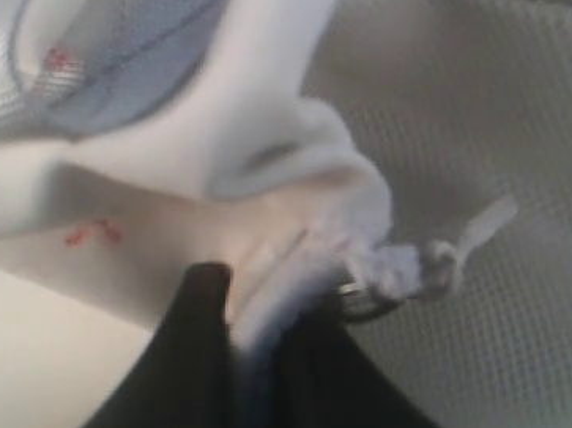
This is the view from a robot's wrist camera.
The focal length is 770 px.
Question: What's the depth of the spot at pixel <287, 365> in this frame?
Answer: 9.1 cm

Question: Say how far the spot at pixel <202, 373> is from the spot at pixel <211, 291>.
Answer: 2.2 cm

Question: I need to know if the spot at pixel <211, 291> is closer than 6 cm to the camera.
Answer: No

